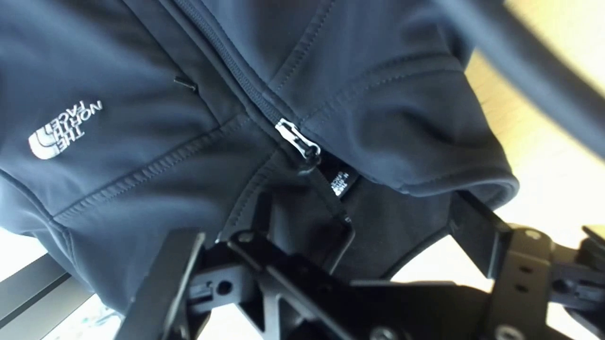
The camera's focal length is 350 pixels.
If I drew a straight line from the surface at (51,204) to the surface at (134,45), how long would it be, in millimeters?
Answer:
130 millimeters.
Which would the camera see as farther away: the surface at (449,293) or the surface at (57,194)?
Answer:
The surface at (57,194).
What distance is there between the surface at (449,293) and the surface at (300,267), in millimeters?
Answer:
40 millimeters.
